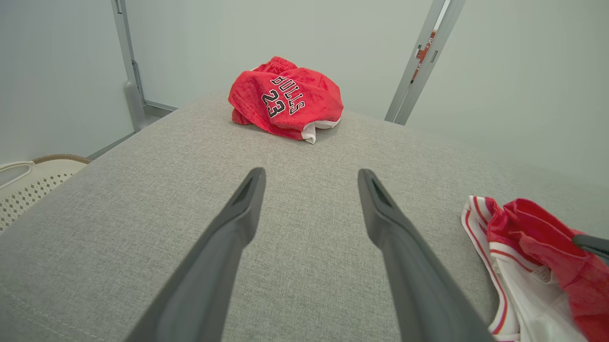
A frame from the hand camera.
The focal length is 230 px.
The true length of the crumpled garment at pixel (285,104), not its pixel size, is 172 mm.
The depth of the crumpled garment at pixel (285,104) is 346 mm.
